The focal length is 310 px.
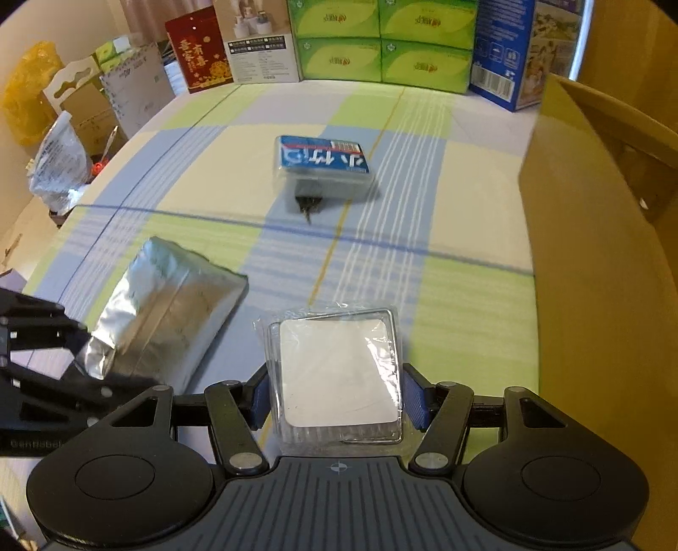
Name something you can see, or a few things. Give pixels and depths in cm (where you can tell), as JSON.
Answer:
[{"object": "cardboard box", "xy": [593, 254], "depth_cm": 12.8}, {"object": "clear-wrapped white square packet", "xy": [339, 373]}]

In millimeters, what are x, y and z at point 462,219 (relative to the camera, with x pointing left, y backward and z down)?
(-109, -258, -65)

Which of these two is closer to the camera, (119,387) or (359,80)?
(119,387)

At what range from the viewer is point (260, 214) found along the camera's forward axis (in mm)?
282

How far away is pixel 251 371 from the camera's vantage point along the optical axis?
0.206m

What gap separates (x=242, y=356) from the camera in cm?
21.2

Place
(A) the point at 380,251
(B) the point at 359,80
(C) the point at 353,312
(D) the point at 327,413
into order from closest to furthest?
(D) the point at 327,413, (C) the point at 353,312, (A) the point at 380,251, (B) the point at 359,80

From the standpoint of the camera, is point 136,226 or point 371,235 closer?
point 371,235

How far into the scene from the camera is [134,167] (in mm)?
363

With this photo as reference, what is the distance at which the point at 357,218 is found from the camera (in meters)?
0.268

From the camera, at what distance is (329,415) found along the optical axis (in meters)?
0.121

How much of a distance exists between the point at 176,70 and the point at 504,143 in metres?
1.380

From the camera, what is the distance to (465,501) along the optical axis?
4.5cm

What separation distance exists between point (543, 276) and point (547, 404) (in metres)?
0.164

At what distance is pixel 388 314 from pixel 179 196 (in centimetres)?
28.7

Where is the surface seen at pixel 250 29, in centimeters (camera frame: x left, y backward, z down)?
(13.7, -35.6, -41.5)

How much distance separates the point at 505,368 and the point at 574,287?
7.3cm

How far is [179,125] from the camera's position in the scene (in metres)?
0.406
